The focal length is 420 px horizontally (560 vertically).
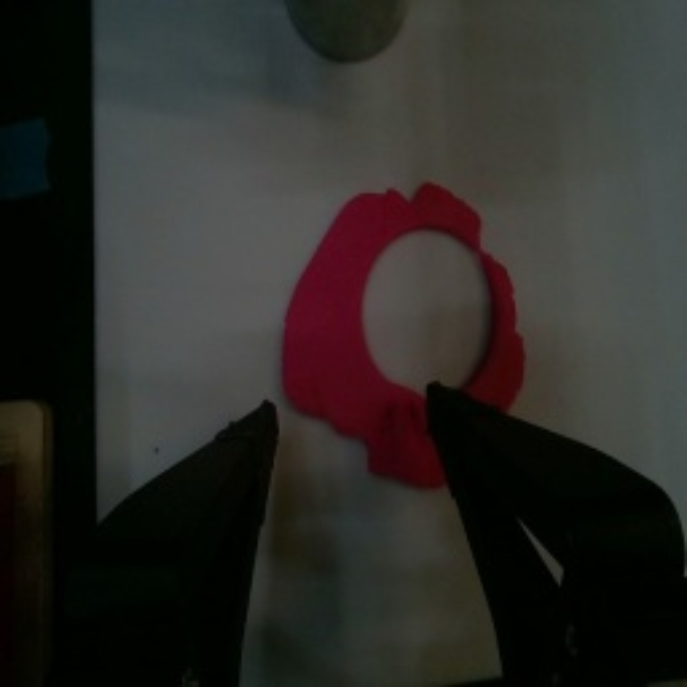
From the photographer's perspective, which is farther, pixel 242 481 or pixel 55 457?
pixel 55 457

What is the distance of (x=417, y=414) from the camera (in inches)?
6.81

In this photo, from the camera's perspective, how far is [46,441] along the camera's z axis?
0.162 m

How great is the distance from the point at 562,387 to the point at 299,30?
16.6cm

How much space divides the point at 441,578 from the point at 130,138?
0.191 meters

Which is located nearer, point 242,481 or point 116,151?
point 242,481

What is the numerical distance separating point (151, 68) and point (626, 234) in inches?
8.72

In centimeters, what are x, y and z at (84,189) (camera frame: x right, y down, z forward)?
(-10.9, -4.9, 17.4)

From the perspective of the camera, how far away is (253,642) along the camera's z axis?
0.163 meters

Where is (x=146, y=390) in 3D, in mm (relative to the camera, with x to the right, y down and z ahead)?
(-80, 14, 169)

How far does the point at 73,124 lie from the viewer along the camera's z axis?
177 millimetres

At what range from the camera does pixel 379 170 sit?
18.5 centimetres

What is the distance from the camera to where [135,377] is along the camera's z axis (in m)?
0.169

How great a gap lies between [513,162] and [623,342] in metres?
0.078

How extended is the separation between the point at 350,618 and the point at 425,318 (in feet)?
0.319

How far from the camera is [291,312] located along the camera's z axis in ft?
0.576

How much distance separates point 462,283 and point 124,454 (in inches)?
5.91

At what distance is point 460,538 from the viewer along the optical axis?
17.3 centimetres

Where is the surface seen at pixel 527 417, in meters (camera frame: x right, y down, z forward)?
(0.079, 0.023, 0.179)

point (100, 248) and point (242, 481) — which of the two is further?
point (100, 248)

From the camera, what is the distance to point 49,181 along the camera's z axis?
17.4cm
